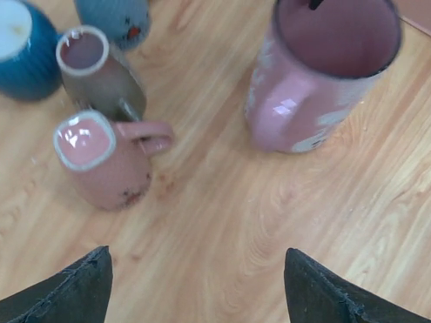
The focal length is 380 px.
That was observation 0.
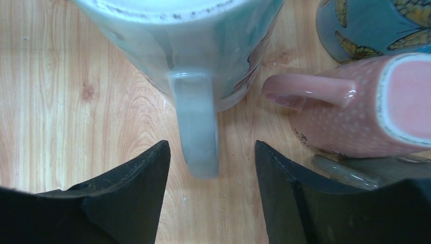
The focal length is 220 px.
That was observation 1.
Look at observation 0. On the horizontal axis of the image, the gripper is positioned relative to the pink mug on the left.
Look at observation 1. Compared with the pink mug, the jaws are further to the left in the image.
